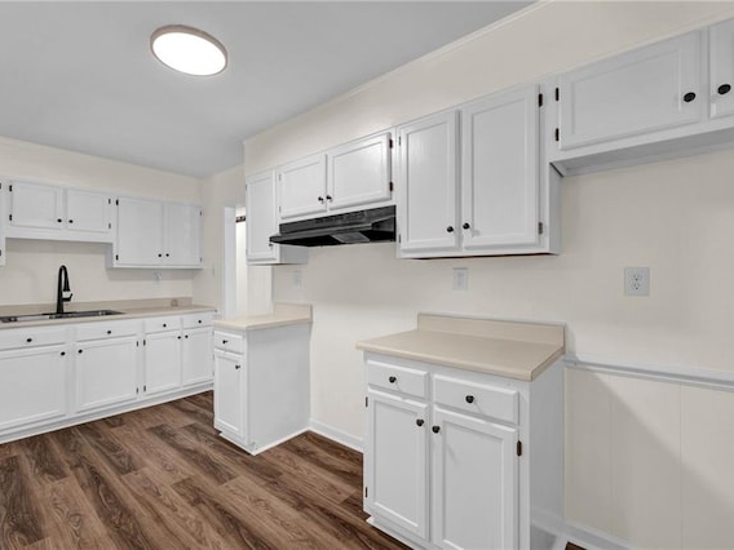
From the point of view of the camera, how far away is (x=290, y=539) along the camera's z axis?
1.76m

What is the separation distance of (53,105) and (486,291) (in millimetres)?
3259

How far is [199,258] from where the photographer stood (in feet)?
14.0

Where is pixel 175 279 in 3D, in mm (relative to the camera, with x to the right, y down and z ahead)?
(-2373, 56, 4354)

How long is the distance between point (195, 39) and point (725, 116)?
7.44ft

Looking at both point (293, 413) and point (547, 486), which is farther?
point (293, 413)

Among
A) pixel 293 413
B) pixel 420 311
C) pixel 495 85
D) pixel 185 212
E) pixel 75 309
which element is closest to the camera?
pixel 495 85

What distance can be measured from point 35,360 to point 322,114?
300 centimetres

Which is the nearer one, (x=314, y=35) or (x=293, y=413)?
(x=314, y=35)

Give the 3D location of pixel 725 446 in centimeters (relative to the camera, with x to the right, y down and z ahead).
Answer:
(139, 67, 149)

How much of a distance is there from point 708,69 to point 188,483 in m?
3.17

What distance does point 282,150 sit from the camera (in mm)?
2930

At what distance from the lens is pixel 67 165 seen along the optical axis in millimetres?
3414

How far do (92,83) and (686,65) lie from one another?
3097 mm

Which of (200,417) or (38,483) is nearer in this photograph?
(38,483)

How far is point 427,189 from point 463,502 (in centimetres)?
148

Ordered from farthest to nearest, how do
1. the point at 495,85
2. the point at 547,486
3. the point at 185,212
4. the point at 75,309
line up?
the point at 185,212
the point at 75,309
the point at 495,85
the point at 547,486

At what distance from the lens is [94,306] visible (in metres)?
3.67

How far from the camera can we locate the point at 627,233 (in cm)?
166

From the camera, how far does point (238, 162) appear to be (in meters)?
3.87

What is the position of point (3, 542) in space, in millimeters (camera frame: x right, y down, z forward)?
(-1756, 1293, 1661)

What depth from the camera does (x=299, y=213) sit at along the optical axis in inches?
105

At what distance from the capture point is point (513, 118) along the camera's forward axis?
1716mm
